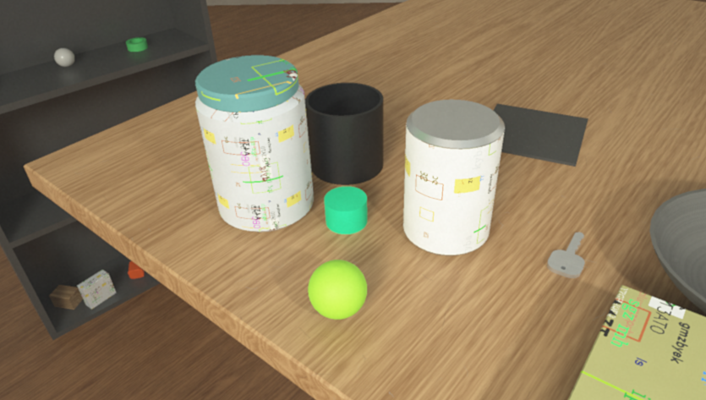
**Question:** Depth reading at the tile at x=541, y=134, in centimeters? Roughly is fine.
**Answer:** 60 cm.

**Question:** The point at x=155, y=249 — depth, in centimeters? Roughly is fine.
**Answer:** 47 cm.

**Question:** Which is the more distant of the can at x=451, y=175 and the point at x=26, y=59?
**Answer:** The point at x=26, y=59.

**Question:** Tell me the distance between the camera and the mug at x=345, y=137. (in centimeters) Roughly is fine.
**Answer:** 51 cm.

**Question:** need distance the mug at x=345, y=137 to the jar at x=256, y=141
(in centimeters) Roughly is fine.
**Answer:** 11 cm.

